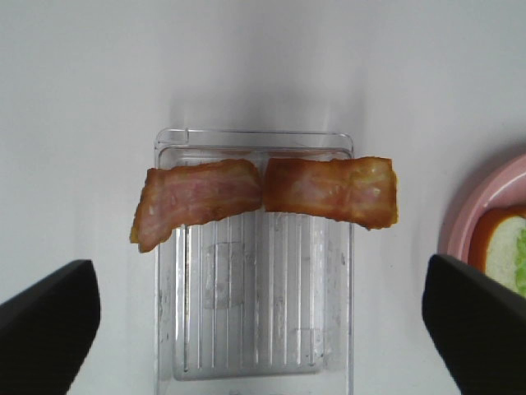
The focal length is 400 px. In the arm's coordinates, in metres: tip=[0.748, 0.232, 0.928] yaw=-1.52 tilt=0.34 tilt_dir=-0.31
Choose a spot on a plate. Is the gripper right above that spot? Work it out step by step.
Plate: at (503, 189)
Spot straight below the gripper: (225, 207)
Offset right in the image ~ 0.227 m
Offset up in the image ~ 0.016 m
Image right, in the arm's axes = (cos(yaw), sin(yaw)) = (cos(-1.52), sin(-1.52)) = (0.051, -0.999)
Image up, in the arm's axes = (-sin(yaw), cos(yaw)) = (0.999, 0.051)
Move = offset right * image right + offset up * image up = 0.227 * (0.051, -0.999) + 0.016 * (0.999, 0.051) = (0.028, -0.226) m
New position = tip + move = (0.748, 0.232) + (0.028, -0.226) = (0.776, 0.006) m
Length of the move = sqrt(0.028**2 + (-0.226)**2) = 0.228 m
Lined up (within 0.02 m)? 0.228 >= 0.02, so no
